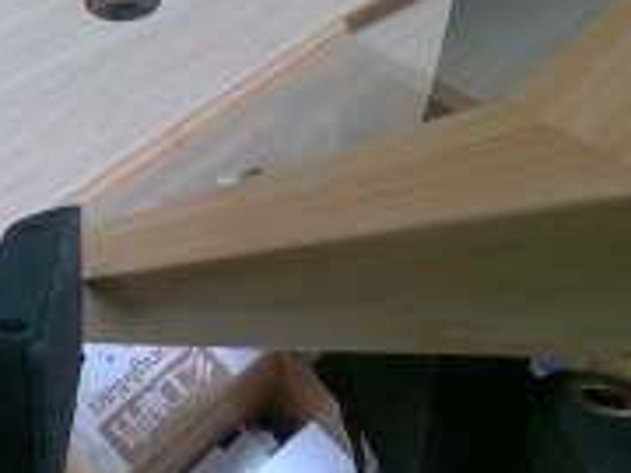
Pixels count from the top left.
Along the camera's viewing axis, the surface at x=106, y=317 is 122 millimeters out.
The additional distance from the camera to the surface at x=1, y=110, beyond the surface at x=482, y=415, is 315 millimeters.
The surface at x=432, y=229 sits 68 millimeters from the camera.
Measured from the camera, the surface at x=590, y=422 is 74 millimeters away.
